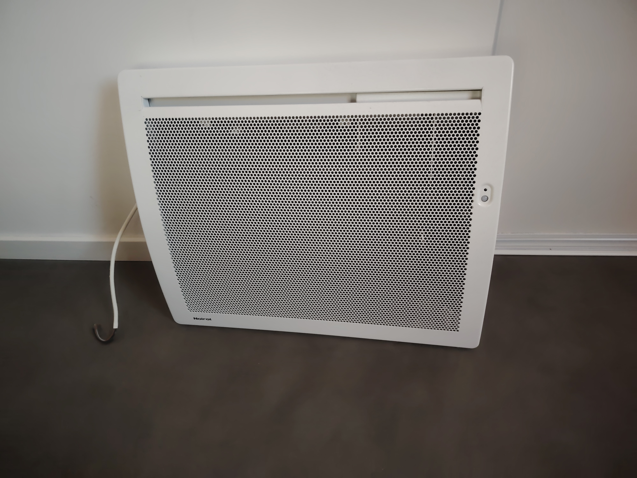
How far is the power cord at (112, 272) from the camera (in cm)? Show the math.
Edge pixels: (136, 203), (101, 342)
Real size ≈ 28.0 cm
Size in the image = sqrt((136 - 101)^2 + (342 - 203)^2) = 143 px
Focal length ≈ 440 px
Distance = focal length * real size / size in the image = 440 * 28.0 / 143 = 86.2 cm
